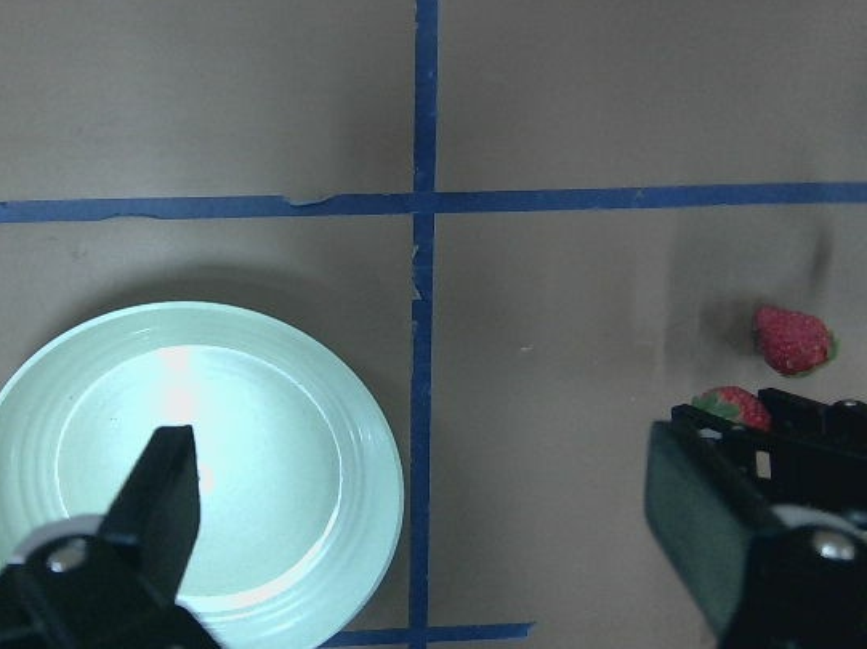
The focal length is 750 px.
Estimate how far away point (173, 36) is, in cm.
31.8
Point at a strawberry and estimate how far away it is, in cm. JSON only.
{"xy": [797, 343], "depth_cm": 34.4}
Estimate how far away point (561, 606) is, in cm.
40.4
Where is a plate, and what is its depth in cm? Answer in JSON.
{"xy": [298, 463], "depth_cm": 36.5}
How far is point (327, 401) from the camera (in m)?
0.352
